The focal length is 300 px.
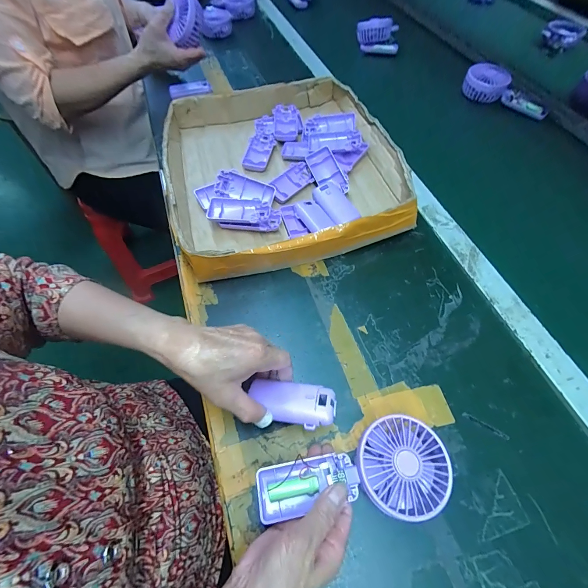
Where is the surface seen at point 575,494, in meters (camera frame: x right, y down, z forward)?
(0.288, 0.205, 0.310)

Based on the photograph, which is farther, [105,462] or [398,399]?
[398,399]

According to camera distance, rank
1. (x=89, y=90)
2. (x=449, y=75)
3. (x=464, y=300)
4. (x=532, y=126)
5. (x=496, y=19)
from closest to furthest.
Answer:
(x=464, y=300) → (x=89, y=90) → (x=532, y=126) → (x=449, y=75) → (x=496, y=19)

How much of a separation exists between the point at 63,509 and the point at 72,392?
8.0 centimetres

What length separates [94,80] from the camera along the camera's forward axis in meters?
0.602

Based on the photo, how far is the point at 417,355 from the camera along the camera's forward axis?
1.265 feet

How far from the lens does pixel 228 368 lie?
0.276 metres

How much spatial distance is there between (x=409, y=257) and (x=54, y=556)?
479 millimetres

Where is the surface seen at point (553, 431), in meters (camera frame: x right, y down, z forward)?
(0.290, 0.154, 0.339)

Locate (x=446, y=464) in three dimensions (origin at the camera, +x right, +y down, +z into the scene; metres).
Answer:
(0.145, 0.162, 0.287)

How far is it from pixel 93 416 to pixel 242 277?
0.822 feet

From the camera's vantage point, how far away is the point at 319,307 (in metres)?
0.421

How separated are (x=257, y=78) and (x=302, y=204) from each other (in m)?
0.538

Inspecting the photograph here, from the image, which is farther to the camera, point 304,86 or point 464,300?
point 304,86

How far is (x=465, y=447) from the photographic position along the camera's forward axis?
0.332 metres

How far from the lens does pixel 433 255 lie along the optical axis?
466 mm

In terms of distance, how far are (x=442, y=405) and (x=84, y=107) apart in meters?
0.843

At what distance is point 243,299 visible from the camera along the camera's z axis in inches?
16.74

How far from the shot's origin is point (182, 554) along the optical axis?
0.974 ft

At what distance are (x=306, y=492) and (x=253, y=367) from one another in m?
0.131

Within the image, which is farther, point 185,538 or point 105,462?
point 185,538

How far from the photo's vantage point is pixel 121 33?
67.6 centimetres

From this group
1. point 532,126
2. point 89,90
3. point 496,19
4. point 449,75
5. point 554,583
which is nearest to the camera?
point 554,583
